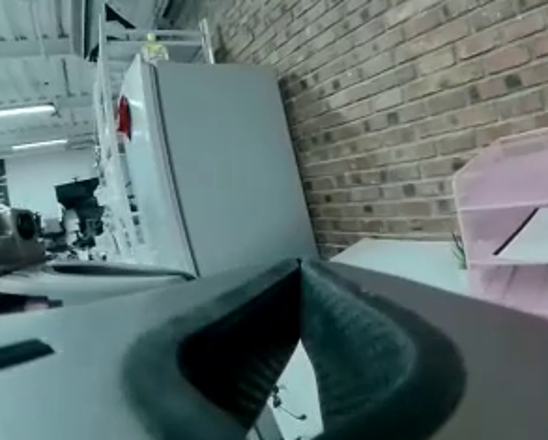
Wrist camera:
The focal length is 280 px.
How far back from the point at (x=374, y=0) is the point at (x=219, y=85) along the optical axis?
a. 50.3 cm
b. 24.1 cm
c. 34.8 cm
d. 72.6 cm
b
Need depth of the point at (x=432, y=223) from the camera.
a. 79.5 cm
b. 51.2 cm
a
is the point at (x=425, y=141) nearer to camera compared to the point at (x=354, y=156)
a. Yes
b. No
a
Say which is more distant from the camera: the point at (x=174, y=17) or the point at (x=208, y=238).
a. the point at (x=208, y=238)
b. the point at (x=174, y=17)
b
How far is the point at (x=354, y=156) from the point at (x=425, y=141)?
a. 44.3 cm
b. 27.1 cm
b
